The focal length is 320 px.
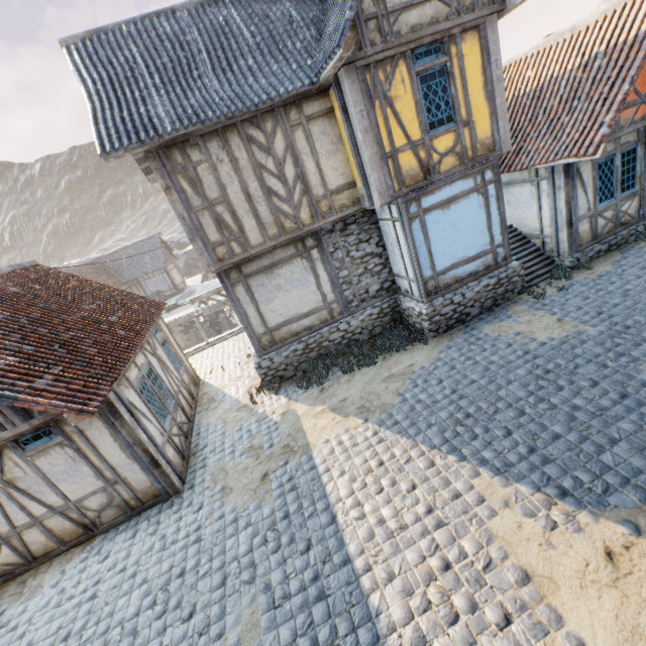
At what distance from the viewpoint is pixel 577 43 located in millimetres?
8867

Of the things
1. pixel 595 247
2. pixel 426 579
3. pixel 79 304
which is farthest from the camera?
pixel 595 247

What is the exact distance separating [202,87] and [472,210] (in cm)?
733

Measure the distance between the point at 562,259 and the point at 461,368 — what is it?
5653 millimetres

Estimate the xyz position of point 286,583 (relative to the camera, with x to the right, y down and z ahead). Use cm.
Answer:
(-56, 395, 489)

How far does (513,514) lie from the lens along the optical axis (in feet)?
15.2

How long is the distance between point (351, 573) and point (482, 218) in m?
8.79

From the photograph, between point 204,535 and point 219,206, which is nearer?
point 204,535

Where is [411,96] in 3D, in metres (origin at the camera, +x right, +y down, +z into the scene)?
(2.06, -5.30, 7.55)

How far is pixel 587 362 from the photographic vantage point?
6.59 meters

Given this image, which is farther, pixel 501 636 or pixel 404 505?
pixel 404 505

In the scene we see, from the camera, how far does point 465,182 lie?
849 centimetres

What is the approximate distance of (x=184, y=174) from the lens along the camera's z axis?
24.5 ft

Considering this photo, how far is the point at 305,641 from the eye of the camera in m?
4.19

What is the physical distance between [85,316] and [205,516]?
20.1ft

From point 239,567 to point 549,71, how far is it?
14642mm

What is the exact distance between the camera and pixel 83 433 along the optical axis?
6.44 metres

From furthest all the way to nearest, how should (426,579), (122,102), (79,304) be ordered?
(79,304)
(122,102)
(426,579)

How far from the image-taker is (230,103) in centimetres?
700

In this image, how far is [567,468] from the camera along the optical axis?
4.92m

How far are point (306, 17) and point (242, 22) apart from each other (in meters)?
1.59

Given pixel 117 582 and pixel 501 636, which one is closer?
pixel 501 636

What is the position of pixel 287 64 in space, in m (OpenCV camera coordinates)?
(-0.84, -6.06, 7.55)
